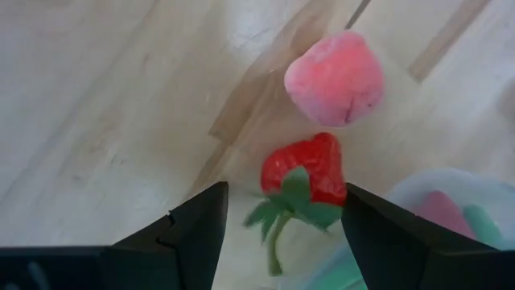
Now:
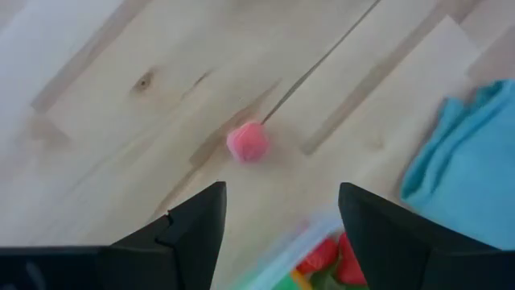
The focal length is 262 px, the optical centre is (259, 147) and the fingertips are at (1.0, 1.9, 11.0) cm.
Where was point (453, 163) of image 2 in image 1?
out of view
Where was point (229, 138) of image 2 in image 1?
[290, 75]
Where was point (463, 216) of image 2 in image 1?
out of view
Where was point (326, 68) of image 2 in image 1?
out of view
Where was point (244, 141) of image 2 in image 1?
[338, 78]
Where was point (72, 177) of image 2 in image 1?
out of view
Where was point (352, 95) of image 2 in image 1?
out of view
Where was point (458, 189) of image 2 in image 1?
out of view
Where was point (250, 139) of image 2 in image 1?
[353, 72]
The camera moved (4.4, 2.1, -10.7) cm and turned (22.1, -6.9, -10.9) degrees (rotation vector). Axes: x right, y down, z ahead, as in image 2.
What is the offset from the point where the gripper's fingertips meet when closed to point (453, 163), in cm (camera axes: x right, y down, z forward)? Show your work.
Match in image 1: out of view, so can't triangulate
Estimated depth ~ 20.9 cm
Right of the camera ~ 15.7 cm
Down from the camera ~ 1.3 cm
From the fingertips = (right, down, depth) - fingertips = (15.7, 1.3, 20.9) - (1.0, 1.9, 11.0) = (14.7, -0.6, 9.9) cm
Between the fingers? no
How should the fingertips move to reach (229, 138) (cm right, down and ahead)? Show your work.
Match in image 1: (290, 75)
Lens distortion: small
With the camera's turn undone = (290, 75) rotated by (-22.1, 6.9, 10.9) degrees = (325, 187)
Parallax in x = 325 - 229 = 96 px
Pixels from centre = 325 - 259 = 66 px
Depth = (focal length * move right - pixels from centre * move ahead) / parallax = (262 * 4.4 - 66 * (-10.7)) / 96 = (1152.8 - (-706.2)) / 96 = 1859 / 96 = 19.4 cm
Right of the camera = (x - centre x) * depth / focal length = (229 - 259) * 19.4 / 262 = -2.2 cm
Down from the camera = (y - centre y) * depth / focal length = (138 - 147) * 19.4 / 262 = -0.7 cm
From the fingertips = (right, down, depth) - fingertips = (-2.2, -0.7, 19.4) - (1.0, 1.9, 11.0) = (-3.2, -2.6, 8.4) cm
Between the fingers? no
